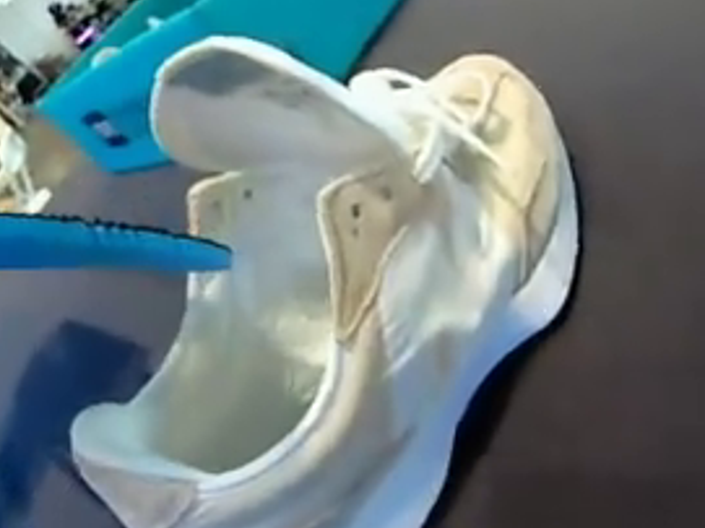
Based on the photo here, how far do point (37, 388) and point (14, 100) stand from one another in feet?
22.512

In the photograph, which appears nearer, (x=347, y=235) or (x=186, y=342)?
(x=347, y=235)

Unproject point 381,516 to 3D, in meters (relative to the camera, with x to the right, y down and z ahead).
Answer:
(0.013, 0.088, 0.179)

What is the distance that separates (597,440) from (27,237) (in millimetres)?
197

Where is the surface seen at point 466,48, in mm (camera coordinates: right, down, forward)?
(97, -173, 411)

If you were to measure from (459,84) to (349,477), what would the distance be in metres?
0.181

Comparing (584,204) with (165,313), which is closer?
(584,204)

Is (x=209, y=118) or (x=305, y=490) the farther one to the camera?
(x=209, y=118)

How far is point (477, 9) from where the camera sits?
44.8 centimetres

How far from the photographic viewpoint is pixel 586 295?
9.02 inches

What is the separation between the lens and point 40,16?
18.764ft

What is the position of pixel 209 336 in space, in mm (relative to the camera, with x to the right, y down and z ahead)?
(-54, 27, 201)

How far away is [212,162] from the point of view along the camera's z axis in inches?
7.64

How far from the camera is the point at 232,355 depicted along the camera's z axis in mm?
197

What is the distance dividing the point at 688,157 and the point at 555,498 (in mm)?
184

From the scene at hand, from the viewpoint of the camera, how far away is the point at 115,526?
0.902 feet

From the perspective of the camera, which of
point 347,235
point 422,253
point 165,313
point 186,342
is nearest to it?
point 347,235

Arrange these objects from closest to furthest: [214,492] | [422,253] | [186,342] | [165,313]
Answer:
[214,492] < [422,253] < [186,342] < [165,313]

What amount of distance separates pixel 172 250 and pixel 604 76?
0.979 ft

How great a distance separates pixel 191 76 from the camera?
158mm

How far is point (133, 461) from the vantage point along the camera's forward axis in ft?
0.437

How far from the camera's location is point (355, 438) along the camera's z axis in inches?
6.22

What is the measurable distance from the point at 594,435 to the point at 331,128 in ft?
0.477
